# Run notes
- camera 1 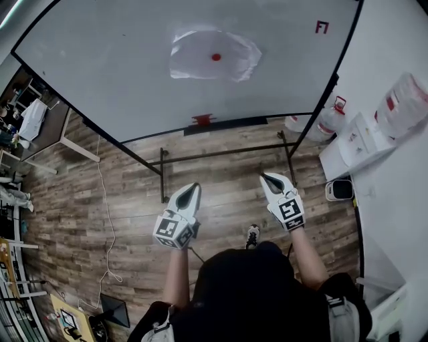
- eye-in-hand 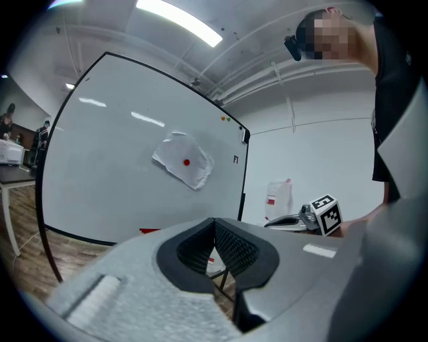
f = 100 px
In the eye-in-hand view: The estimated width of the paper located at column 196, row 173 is 0.292 m.
